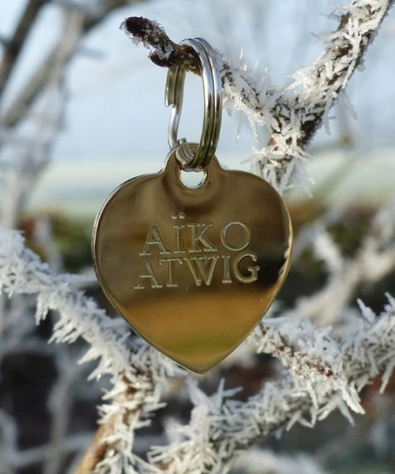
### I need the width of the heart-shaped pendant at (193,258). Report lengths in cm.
3.0 centimetres

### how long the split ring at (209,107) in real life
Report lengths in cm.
2.0 centimetres

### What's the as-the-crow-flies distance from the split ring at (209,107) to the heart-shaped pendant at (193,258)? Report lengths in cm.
2.4 centimetres

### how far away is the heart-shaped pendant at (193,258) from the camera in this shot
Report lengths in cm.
15.4 centimetres

